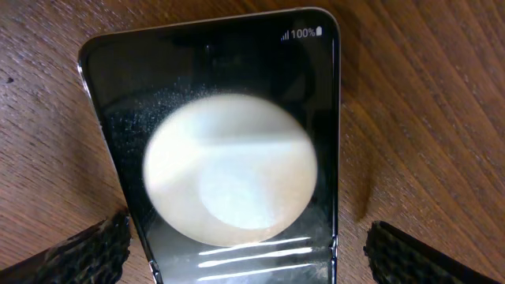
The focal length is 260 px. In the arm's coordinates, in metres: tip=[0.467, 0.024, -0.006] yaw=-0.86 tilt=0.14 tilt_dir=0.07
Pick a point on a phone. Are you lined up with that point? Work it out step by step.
Phone: pixel (263, 55)
Where the gripper would land: (250, 232)
Offset right in the image ≈ 0.004 m
Offset up in the image ≈ 0.063 m
Image right, in the arm's axes = (cos(yaw), sin(yaw)) = (cos(-0.86), sin(-0.86)) = (0.652, -0.758)
Image up, in the arm's axes = (-sin(yaw), cos(yaw)) = (0.758, 0.652)
Move = offset right × image right + offset up × image up = 0.004 × (0.652, -0.758) + 0.063 × (0.758, 0.652) = (0.050, 0.038) m
New position = tip + move = (0.467, 0.024) + (0.050, 0.038) = (0.517, 0.062) m
Length of the move = √(0.050² + 0.038²) = 0.063 m
Lined up (within 0.02 m)? 0.063 ≥ 0.02, so no
